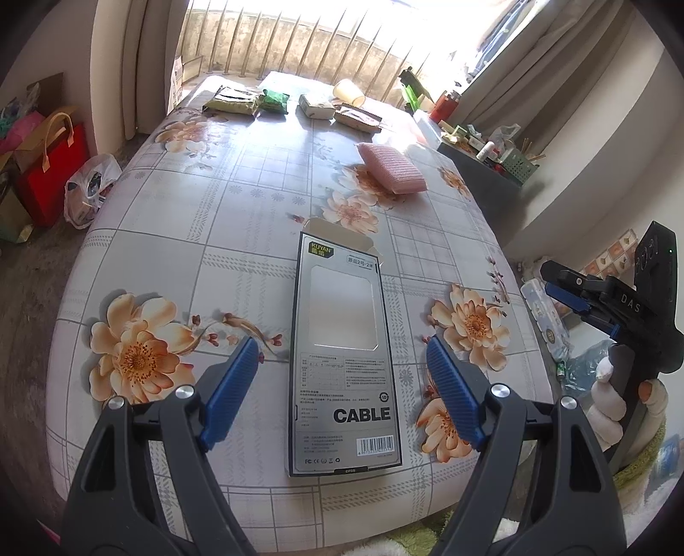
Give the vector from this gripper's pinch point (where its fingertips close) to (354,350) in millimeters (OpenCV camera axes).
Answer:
(8, 23, 59)

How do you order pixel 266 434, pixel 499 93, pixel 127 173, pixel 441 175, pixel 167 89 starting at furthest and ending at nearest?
pixel 499 93
pixel 167 89
pixel 441 175
pixel 127 173
pixel 266 434

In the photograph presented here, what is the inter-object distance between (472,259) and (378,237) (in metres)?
0.162

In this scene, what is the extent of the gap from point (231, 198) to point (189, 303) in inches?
5.11

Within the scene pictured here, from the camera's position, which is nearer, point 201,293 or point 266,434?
point 266,434

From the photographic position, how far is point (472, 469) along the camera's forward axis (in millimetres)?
186

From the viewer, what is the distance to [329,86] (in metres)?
0.728

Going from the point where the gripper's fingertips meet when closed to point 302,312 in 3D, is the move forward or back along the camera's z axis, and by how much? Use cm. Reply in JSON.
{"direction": "forward", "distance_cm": 5.5}

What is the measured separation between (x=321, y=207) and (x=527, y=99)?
1.384m

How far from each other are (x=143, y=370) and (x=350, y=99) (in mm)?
790

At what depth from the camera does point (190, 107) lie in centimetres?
33.8

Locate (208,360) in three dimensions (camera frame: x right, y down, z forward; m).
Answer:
(-0.100, 0.065, 0.169)

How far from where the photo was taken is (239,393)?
0.091 meters

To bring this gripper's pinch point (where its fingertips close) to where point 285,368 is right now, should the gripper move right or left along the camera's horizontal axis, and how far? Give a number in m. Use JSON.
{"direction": "left", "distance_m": 0.045}

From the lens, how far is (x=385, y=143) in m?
0.484

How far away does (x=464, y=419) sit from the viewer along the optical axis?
2.93 inches

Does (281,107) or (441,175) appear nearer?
(281,107)

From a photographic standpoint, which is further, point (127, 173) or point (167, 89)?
point (167, 89)

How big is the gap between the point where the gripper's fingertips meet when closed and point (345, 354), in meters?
0.060

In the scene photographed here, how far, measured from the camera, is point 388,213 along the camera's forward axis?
1.135 feet

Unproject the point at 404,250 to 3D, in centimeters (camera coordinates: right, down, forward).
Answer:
(7.4, -2.7, 31.6)

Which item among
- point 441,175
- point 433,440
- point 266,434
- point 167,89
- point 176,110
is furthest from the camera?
point 167,89

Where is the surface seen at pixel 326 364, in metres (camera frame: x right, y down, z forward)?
(-0.012, 0.063, 0.175)

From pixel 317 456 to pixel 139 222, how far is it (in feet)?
0.840

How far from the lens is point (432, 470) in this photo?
6.93 inches

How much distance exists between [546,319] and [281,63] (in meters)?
2.572

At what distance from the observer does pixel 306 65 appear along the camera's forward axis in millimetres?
1603
